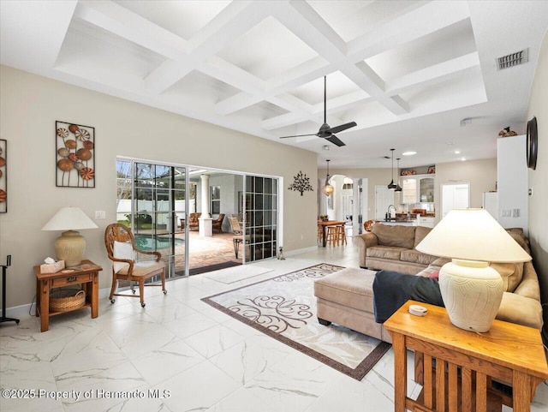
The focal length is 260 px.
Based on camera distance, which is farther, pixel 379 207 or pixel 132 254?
pixel 379 207

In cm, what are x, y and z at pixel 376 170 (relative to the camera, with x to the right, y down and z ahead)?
(415, -142, 1073)

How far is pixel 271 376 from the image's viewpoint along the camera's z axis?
6.64 ft

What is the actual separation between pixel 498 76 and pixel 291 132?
3813 millimetres

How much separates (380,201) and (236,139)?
7278 mm

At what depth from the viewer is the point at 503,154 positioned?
406cm

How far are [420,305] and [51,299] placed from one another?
141 inches

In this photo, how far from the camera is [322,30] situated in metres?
2.44

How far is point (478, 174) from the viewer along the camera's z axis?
862 centimetres

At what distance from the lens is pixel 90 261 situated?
332cm

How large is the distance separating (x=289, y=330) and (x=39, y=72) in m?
4.12

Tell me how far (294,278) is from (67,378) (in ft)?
10.7

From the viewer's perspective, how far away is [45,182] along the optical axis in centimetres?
324

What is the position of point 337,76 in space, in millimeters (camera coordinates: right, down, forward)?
(931, -1888, 3863)

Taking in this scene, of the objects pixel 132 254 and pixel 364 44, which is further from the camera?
pixel 132 254

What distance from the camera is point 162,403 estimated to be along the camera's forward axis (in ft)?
5.78

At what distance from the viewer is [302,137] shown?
606cm

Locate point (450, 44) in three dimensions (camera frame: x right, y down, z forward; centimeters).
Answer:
(210, -191, 314)

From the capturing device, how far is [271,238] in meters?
6.43

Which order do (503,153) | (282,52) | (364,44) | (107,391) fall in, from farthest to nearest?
1. (503,153)
2. (282,52)
3. (364,44)
4. (107,391)

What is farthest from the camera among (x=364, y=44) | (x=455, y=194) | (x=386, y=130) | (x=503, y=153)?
(x=455, y=194)

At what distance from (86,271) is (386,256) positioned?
4.75m

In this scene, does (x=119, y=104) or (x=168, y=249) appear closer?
(x=119, y=104)
